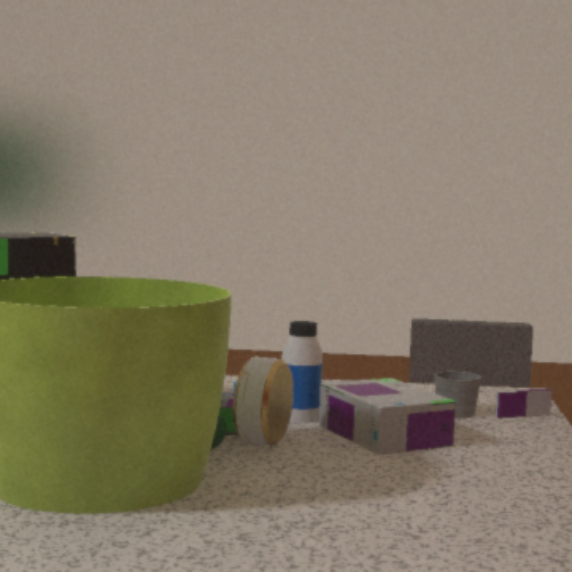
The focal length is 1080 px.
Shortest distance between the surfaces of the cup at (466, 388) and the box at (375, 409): 6.0 centimetres
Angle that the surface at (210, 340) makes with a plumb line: 3°
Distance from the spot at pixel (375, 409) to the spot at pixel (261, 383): 11.4 centimetres
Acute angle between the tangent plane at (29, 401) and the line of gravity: 7°
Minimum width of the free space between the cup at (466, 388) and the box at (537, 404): 2.0 centimetres
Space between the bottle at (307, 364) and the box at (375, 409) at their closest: 1.6 centimetres
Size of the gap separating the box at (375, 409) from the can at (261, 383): 4.5 centimetres
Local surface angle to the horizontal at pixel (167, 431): 80°
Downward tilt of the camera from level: 6°
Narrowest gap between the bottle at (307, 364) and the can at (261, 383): 5.1 centimetres
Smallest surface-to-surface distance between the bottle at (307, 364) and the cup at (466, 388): 13.4 centimetres
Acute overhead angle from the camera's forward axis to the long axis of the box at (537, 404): 71°
